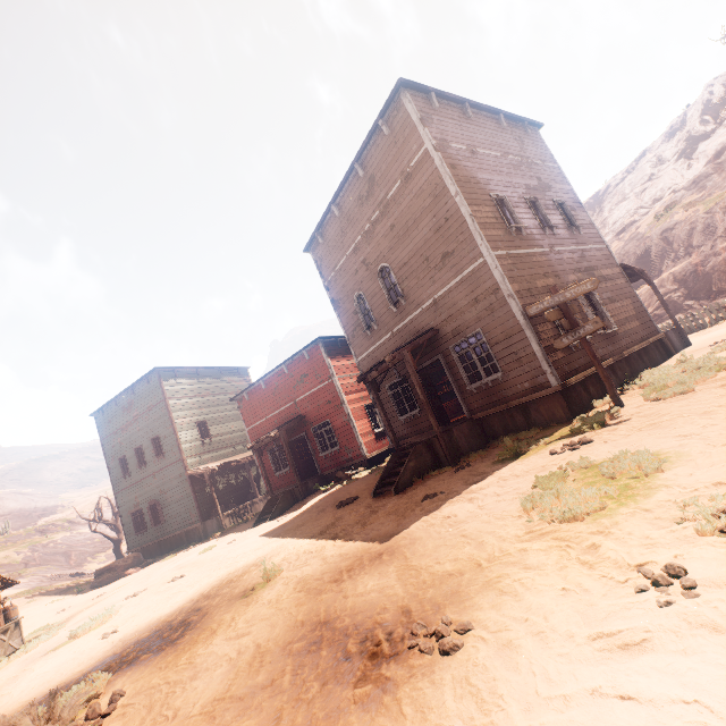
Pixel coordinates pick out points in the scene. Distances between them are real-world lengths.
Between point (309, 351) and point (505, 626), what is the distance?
16.4 m

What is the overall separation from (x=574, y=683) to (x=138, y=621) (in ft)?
29.5

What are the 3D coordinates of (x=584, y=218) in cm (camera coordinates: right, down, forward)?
(893, -583, 1462)

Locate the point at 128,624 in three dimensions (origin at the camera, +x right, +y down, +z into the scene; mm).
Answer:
(-5047, 5633, 7820)

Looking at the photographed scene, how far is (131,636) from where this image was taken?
6.73 meters

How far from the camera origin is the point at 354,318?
52.3ft

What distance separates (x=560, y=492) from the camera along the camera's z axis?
15.5 feet

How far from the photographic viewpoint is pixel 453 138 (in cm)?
1170

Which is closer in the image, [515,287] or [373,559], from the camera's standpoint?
[373,559]

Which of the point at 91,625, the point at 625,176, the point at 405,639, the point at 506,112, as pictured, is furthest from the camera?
the point at 625,176

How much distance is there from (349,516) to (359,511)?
1.55 ft

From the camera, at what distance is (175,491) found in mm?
22891

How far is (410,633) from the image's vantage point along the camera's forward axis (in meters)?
3.20

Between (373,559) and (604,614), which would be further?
(373,559)

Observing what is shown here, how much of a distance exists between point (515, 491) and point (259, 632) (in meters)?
4.21

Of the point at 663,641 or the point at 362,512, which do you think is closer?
the point at 663,641

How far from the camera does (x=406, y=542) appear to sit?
5590 millimetres

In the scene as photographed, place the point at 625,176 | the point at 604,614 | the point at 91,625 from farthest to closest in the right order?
the point at 625,176 → the point at 91,625 → the point at 604,614

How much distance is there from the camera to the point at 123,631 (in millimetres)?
7391

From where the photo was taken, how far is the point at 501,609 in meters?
3.03

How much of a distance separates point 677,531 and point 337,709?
3115 millimetres

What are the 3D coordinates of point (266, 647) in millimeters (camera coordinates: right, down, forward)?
(-1100, 3223, 4117)

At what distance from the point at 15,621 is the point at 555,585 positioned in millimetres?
15575
